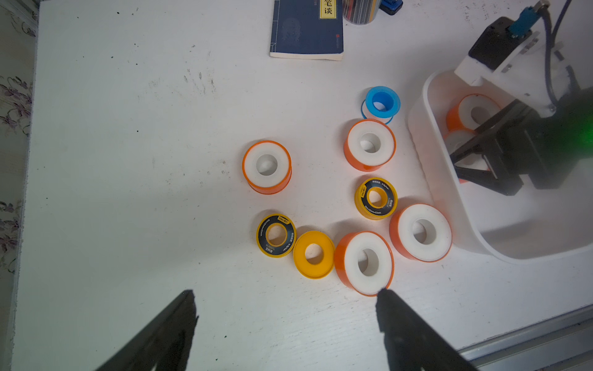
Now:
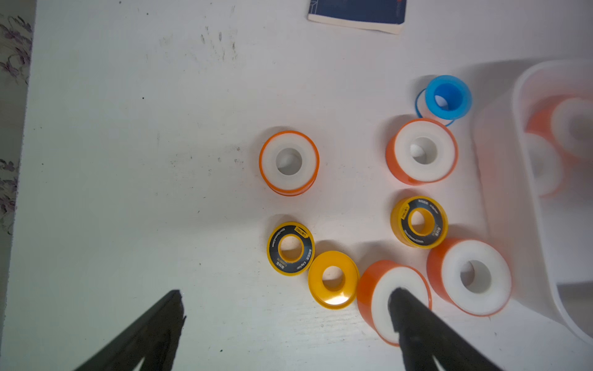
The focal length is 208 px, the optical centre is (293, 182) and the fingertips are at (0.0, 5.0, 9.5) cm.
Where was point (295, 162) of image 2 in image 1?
[272, 166]
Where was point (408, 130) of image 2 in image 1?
[356, 129]
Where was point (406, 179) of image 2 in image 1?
[361, 167]
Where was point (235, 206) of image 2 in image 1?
[226, 209]
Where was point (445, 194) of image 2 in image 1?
[392, 173]
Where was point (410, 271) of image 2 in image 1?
[372, 235]
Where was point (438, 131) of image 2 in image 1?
[379, 127]
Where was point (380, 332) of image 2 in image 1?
[357, 288]
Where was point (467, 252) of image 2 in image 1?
[415, 214]
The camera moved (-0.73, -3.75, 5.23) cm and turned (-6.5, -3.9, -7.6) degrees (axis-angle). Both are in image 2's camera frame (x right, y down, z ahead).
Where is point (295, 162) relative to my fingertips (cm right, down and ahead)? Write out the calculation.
Match in image 1: (272, 166)
Lens distortion: small
Without the rotation = (272, 166) rotated by (6.5, 3.9, 7.6) degrees = (290, 140)
Parallax in y = 140 - 162 = -22 px
Pixels from centre = 140 - 182 = -42 px
Depth = (focal length · move down - pixels from centre · move ahead) / parallax = (208 · (-3.75) - (-42) · 5.23) / (-22) = (-780 - (-219.66)) / (-22) = -560.34 / (-22) = 25.5 cm
Right of the camera ≈ 0.2 cm
Down from the camera ≈ -2.3 cm
Offset = (right, down, depth) - fingertips = (0.2, -2.3, 25.5) - (0.0, 5.0, 9.5) = (0.2, -7.3, 16.0) cm
Would the fingertips close on that exact spot? no
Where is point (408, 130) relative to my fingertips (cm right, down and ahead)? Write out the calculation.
Match in image 1: (356, 129)
Lens distortion: small
Without the rotation = (356, 129) rotated by (6.5, 3.9, 7.6) degrees = (383, 112)
Parallax in x = 383 - 408 = -25 px
Pixels from centre = 383 - 293 = 90 px
Depth = (focal length · move right - pixels from centre · move ahead) / parallax = (208 · (-0.73) - 90 · 5.23) / (-25) = (-151.84 - 470.7) / (-25) = -622.54 / (-25) = 24.9 cm
Right of the camera ≈ 13.8 cm
Down from the camera ≈ -5.9 cm
Offset = (right, down, depth) - fingertips = (13.8, -5.9, 24.9) - (0.0, 5.0, 9.5) = (13.8, -10.9, 15.4) cm
Would the fingertips close on that exact spot? no
